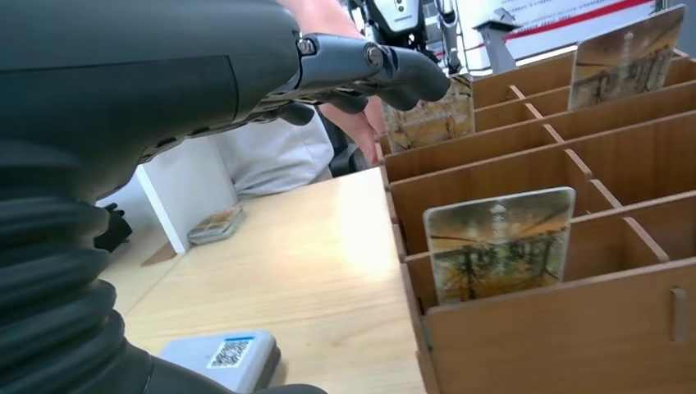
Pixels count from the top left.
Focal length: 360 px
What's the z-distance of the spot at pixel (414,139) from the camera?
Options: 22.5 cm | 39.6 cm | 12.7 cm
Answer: 22.5 cm
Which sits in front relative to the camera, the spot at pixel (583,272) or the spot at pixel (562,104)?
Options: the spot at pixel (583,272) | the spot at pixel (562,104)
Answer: the spot at pixel (583,272)
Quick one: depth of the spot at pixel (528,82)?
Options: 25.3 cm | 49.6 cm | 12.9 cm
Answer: 25.3 cm
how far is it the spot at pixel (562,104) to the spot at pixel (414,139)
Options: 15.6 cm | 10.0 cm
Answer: 10.0 cm
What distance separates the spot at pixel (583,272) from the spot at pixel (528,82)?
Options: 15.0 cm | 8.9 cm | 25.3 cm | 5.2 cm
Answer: 15.0 cm
